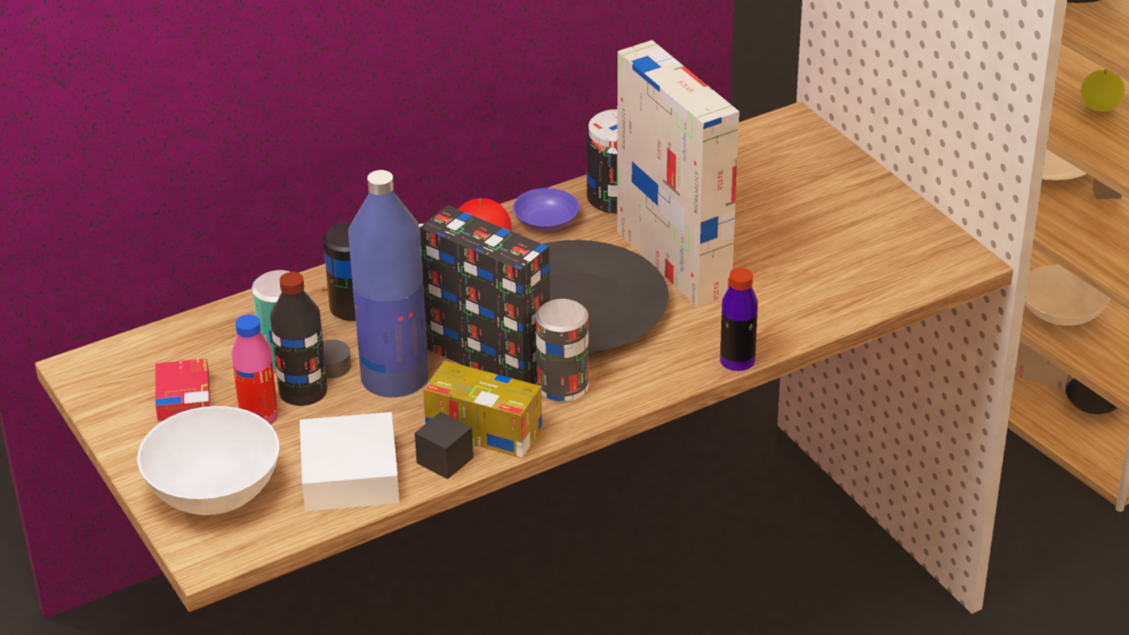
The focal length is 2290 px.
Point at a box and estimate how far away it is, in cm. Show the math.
Pixel: (676, 172)
Edges: (677, 287), (678, 62)
Size in pixels = √((678 − 677)² + (287 − 62)²) = 225 px
True size ≈ 31.3 cm
Depth = focal length × true size ÷ size in pixels = 2290 × 31.3 ÷ 225 = 318.6 cm
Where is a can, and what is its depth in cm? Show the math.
Pixel: (562, 350)
Edges: (562, 299), (562, 401)
Size in pixels = 401 − 299 = 102 px
True size ≈ 13.3 cm
Depth = focal length × true size ÷ size in pixels = 2290 × 13.3 ÷ 102 = 298.6 cm
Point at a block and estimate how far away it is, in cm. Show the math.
Pixel: (443, 445)
Edges: (416, 431), (471, 459)
Size in pixels = √((471 − 416)² + (459 − 431)²) = 62 px
True size ≈ 7.8 cm
Depth = focal length × true size ÷ size in pixels = 2290 × 7.8 ÷ 62 = 288.1 cm
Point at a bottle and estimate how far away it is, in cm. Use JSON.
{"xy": [254, 370], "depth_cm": 282.7}
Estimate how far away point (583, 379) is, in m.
2.907
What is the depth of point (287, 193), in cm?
334.3
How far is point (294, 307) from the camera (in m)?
2.837
